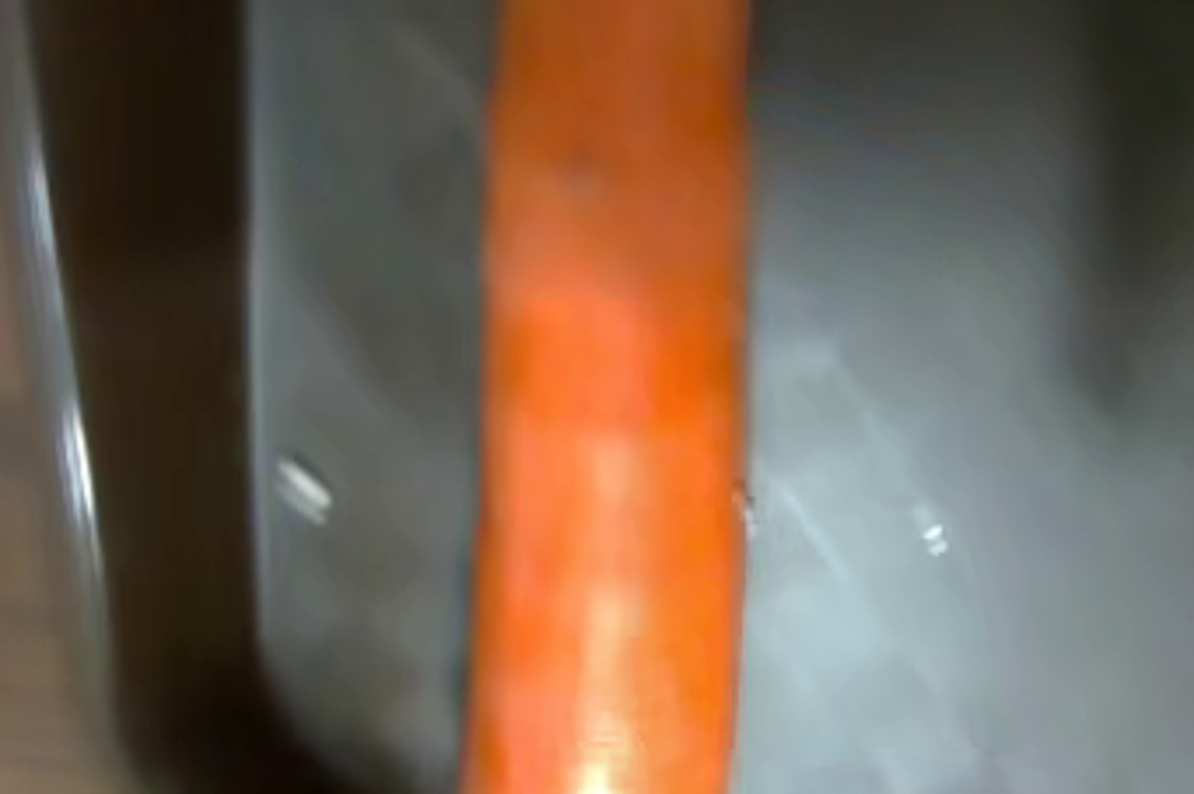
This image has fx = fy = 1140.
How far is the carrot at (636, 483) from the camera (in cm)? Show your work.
Actual size ≈ 2.1 cm
Edge pixels: (483, 475), (735, 489)
Size in the image = sqrt((735 - 483)^2 + (489 - 475)^2) = 252 px
Depth = focal length * actual size / size in the image = 1140 * 2.1 / 252 = 9.5 cm
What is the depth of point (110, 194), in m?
0.098
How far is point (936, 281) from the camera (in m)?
0.110
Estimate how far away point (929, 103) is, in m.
0.101
